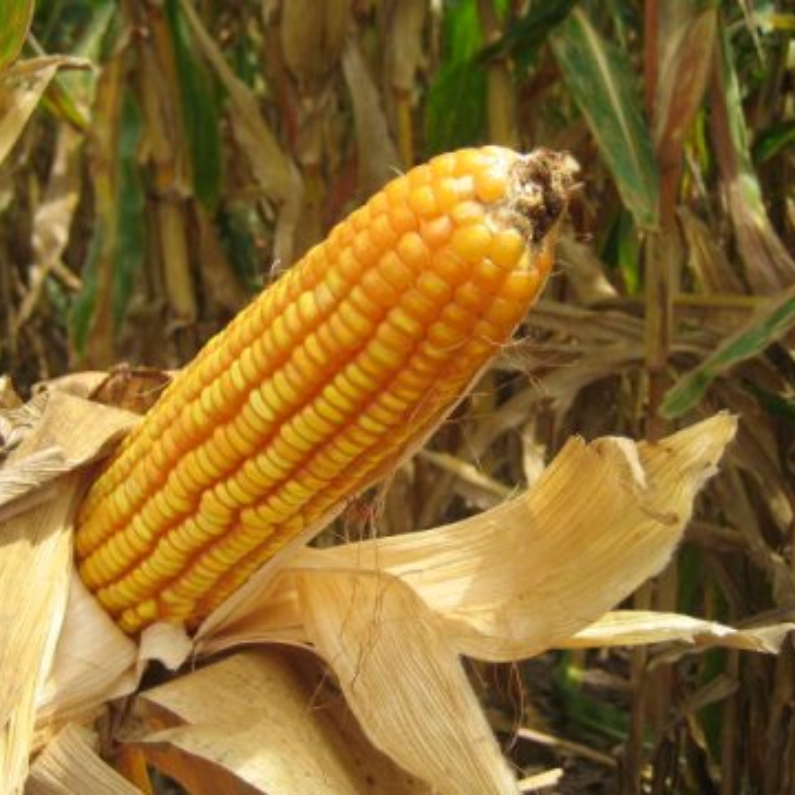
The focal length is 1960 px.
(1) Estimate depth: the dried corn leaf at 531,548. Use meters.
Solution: Approximately 0.561 m.
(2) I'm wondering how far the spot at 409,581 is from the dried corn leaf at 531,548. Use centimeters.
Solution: 3.9 cm or so.
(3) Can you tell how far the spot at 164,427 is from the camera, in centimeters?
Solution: The camera is 54.3 cm from the spot at 164,427.
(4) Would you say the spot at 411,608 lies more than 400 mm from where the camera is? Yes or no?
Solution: yes
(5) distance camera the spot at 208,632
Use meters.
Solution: 0.577 m or so.
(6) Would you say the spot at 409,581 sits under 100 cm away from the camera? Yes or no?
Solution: yes
